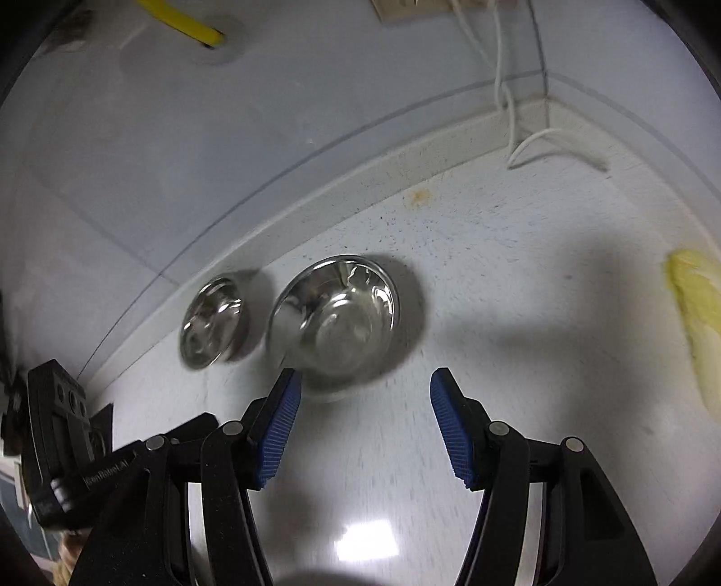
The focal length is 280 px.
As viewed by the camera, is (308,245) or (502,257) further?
(308,245)

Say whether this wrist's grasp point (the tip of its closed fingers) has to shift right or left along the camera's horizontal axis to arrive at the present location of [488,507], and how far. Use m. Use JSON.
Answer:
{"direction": "right", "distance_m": 0.028}

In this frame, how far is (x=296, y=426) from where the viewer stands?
23.2 centimetres

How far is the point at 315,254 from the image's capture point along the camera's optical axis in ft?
1.053

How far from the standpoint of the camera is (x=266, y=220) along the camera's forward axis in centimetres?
30.9

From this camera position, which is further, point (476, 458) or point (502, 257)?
point (502, 257)

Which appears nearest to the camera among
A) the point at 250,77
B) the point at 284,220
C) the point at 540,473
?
the point at 540,473

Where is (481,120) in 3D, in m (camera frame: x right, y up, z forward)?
(0.136, 0.208, 0.243)

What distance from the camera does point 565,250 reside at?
0.198 m

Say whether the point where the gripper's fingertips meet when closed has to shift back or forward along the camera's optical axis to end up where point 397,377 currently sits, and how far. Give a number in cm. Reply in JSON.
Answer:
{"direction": "forward", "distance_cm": 8.8}

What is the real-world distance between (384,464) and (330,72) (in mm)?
337

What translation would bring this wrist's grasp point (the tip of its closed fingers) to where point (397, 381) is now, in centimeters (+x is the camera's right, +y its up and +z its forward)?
(2.7, -2.6, 8.6)

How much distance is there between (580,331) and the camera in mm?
166

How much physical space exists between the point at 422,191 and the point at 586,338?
0.761 ft

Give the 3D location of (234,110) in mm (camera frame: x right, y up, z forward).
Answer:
(-120, 181, 193)

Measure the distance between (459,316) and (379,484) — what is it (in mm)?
150

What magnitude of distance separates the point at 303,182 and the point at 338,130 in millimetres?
71

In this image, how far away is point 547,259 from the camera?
0.203 metres

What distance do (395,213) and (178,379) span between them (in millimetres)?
386

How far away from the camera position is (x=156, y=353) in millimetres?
409

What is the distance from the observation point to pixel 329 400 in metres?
0.232

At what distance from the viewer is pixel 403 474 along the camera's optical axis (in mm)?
178

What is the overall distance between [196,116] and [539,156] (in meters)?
0.379

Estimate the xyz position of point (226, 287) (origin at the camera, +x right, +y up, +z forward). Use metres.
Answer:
(-0.181, 0.021, 0.339)

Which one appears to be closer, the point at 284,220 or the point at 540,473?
the point at 540,473

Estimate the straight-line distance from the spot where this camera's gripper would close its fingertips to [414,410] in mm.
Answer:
92

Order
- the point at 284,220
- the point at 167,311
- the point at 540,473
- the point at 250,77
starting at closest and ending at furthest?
the point at 540,473
the point at 250,77
the point at 284,220
the point at 167,311
